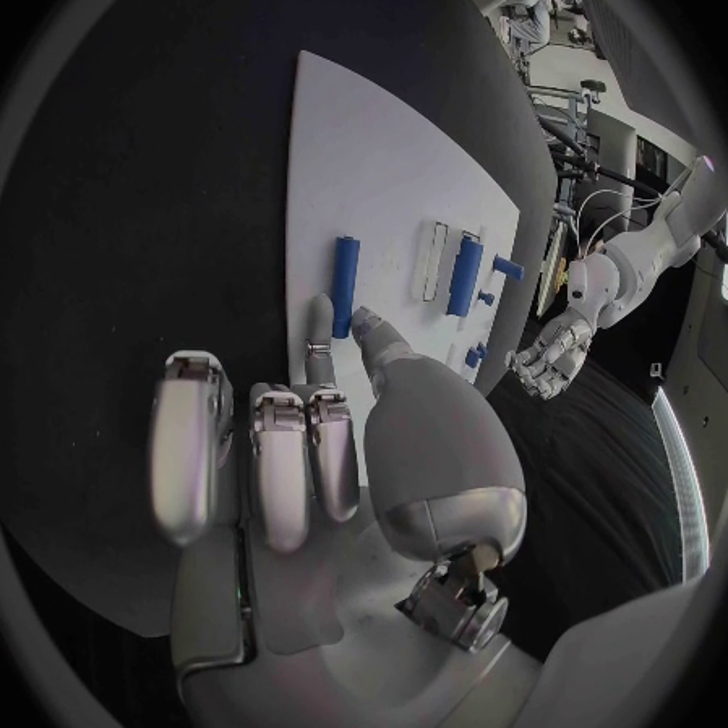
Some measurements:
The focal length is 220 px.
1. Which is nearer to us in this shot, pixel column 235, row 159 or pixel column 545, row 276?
In the comparison between pixel column 235, row 159 and pixel column 545, row 276, the closer to the camera is pixel column 235, row 159.
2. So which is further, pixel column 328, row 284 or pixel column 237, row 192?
Of the pair pixel column 328, row 284 and pixel column 237, row 192, the one farther out is pixel column 328, row 284.
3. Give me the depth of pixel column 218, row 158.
The depth of pixel column 218, row 158 is 6.9 centimeters.
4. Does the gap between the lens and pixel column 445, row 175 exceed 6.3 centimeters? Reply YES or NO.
YES
